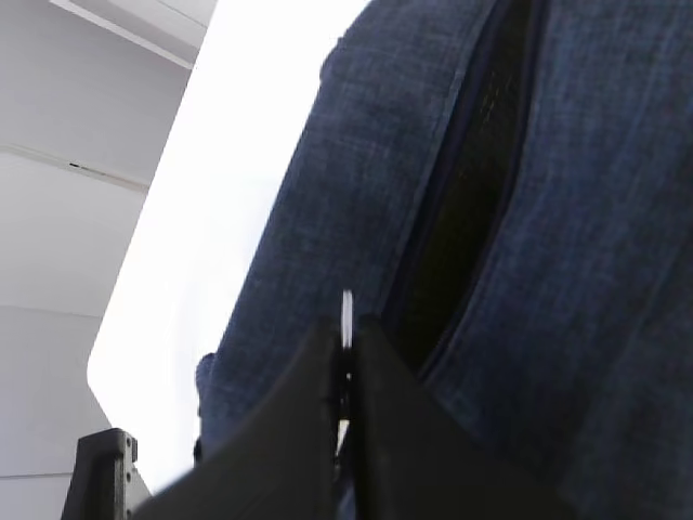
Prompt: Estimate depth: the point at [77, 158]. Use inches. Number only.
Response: 50.3

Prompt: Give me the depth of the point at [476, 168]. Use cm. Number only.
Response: 17.2

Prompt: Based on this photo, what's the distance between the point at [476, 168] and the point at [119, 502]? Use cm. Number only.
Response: 21.6

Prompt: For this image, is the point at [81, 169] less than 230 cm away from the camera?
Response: Yes.

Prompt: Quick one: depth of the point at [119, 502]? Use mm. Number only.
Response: 244

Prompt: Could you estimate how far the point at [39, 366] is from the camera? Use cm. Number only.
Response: 130.9

